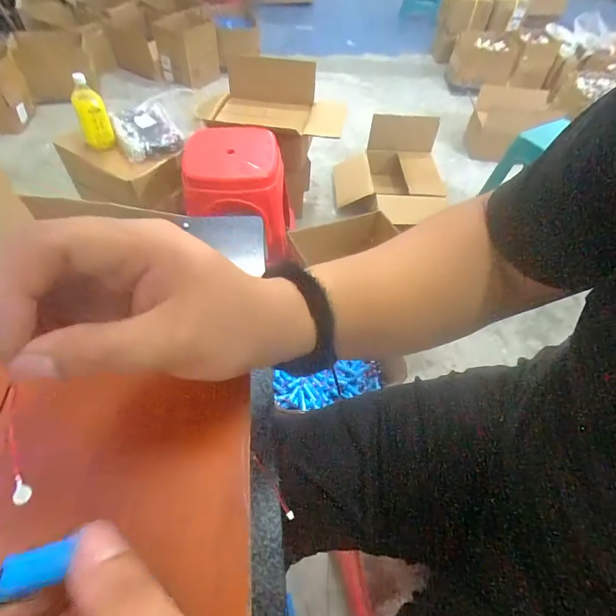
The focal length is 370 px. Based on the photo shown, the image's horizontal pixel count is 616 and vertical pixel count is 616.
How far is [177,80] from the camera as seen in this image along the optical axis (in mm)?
2176

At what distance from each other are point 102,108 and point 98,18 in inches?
53.07

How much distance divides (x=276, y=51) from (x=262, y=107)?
1302 millimetres

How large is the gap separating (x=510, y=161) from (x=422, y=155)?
1.532 ft

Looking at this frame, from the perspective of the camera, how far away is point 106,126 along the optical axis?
1.049 m

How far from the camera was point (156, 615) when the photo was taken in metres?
0.122

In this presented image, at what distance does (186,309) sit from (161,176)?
109.7 cm

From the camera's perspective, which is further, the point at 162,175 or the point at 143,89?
the point at 143,89

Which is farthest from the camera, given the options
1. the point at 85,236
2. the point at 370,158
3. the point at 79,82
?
the point at 370,158

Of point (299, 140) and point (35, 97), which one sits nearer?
point (299, 140)

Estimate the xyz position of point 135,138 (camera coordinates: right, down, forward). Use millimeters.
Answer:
(-504, -493, 1087)

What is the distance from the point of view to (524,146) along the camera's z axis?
4.084 ft

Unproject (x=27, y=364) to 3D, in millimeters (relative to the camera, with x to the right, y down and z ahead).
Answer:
(-99, 20, 132)

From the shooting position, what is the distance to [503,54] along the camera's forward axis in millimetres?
2186

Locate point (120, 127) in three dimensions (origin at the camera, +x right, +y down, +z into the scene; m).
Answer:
(-0.556, -0.535, 1.108)

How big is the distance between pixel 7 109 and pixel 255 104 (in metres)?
1.213

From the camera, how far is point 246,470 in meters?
0.199

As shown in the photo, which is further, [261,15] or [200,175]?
[261,15]

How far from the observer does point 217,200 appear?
1.026m

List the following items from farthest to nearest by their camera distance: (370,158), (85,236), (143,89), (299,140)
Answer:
(143,89) → (370,158) → (299,140) → (85,236)

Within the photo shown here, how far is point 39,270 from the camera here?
128mm

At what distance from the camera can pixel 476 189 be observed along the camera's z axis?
2.036m

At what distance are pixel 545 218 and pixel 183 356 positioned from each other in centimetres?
30.0
